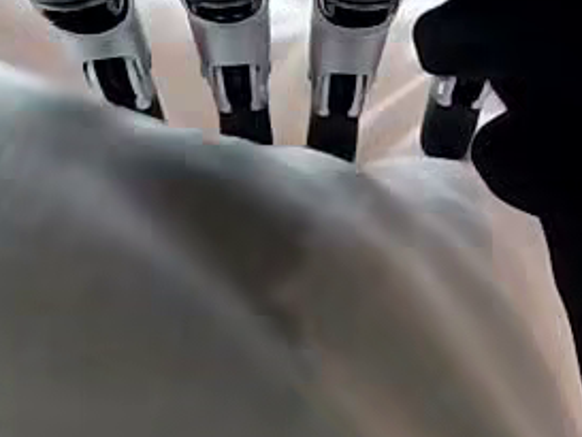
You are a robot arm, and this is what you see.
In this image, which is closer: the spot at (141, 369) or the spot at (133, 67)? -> the spot at (141, 369)
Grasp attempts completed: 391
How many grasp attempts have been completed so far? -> 391 grasp attempts
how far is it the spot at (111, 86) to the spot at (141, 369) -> 2.6 inches
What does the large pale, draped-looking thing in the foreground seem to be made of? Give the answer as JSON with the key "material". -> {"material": "fabric"}
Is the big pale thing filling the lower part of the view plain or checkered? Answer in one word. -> Plain
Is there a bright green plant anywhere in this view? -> No, there isn't.
